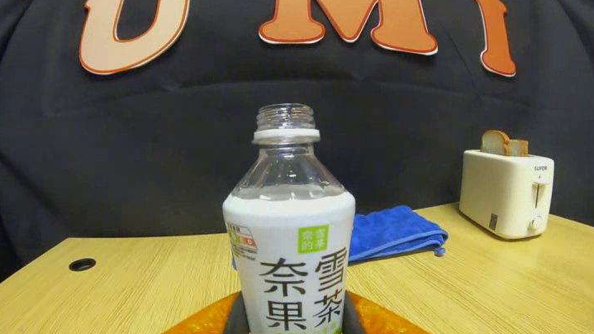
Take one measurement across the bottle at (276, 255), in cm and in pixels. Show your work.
Actual span ≈ 5.2 cm
Endpoints: (232, 252), (347, 260)
Apparent span = √((347 - 232)² + (260 - 252)²) = 115 px
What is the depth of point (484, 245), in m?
0.38
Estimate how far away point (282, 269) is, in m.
0.10
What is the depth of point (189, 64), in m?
0.40
